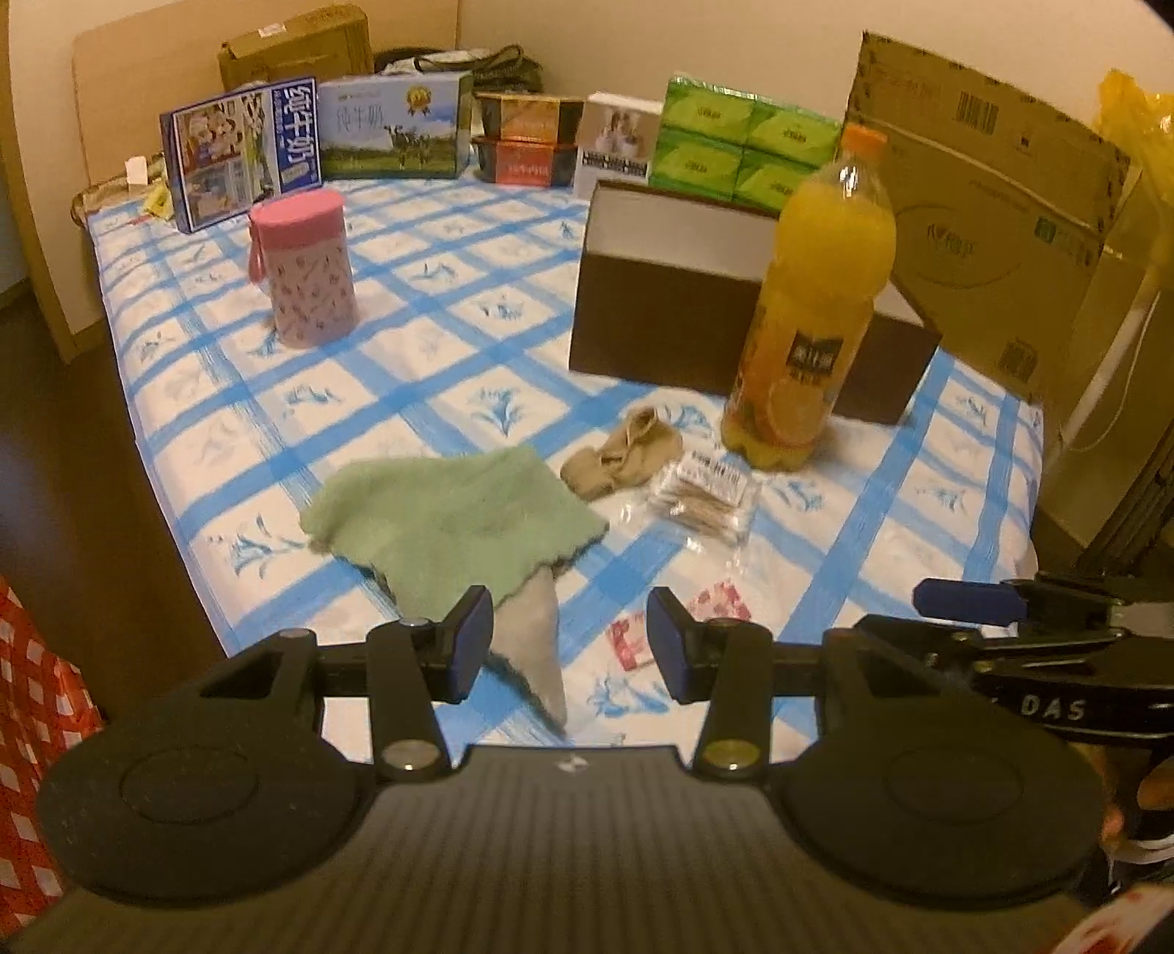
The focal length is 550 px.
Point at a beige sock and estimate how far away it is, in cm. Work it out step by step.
Pixel: (621, 452)
Opposite edges: (607, 437), (642, 485)
Size in the image = √((642 − 607)² + (485 − 437)²) = 59 px
True size ≈ 4.4 cm
Distance = focal length × true size ÷ size in the image = 550 × 4.4 ÷ 59 = 41.0 cm
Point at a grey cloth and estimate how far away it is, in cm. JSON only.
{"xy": [540, 654], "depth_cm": 26.7}
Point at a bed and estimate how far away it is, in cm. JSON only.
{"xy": [412, 397], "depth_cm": 43.9}
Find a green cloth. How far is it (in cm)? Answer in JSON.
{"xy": [448, 522], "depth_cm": 32.1}
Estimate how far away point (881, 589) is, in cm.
34.8
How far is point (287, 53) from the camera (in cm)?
99.7
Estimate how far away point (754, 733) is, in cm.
6.4
